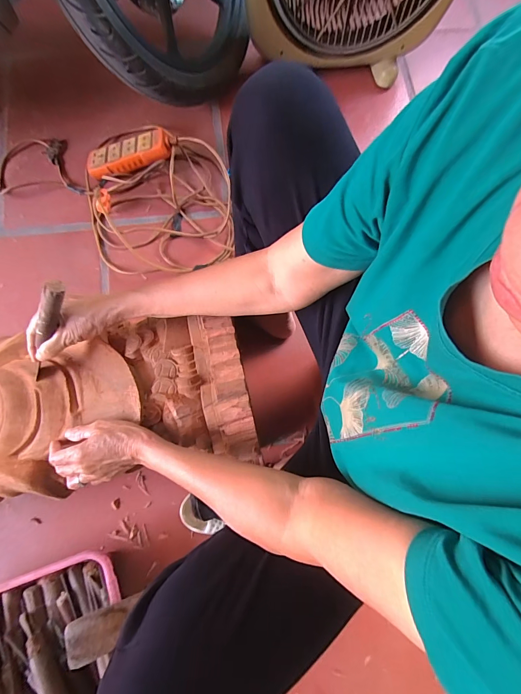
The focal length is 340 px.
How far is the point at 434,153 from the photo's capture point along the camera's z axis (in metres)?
0.21

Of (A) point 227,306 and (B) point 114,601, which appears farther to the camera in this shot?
(B) point 114,601

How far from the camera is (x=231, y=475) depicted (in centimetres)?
36.5

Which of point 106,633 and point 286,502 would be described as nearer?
point 286,502

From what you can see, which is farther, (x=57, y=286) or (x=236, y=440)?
(x=236, y=440)

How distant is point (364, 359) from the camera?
14.41 inches

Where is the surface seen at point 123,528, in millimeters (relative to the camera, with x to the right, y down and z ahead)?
(-249, 331, 611)

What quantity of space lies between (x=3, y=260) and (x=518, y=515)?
91.1 centimetres

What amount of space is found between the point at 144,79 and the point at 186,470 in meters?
0.72

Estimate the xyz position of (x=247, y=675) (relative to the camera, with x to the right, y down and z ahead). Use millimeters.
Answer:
(-11, 282, 291)

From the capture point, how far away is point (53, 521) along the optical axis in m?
0.61

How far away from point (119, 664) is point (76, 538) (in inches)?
15.99

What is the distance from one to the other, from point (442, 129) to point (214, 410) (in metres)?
0.38

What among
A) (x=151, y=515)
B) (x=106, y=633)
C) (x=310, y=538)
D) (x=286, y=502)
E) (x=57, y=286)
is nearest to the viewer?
(x=310, y=538)

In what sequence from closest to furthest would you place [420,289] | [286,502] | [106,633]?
[420,289] < [286,502] < [106,633]

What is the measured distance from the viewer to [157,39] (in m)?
0.73

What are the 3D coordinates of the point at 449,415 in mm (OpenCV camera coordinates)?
(117, 43, 212)

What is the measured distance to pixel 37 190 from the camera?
73.9cm

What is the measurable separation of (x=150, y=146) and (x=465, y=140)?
26.53 inches

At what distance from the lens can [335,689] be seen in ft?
1.87

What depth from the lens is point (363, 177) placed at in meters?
0.27

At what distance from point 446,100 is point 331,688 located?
80.5 centimetres

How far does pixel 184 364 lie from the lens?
0.49 m
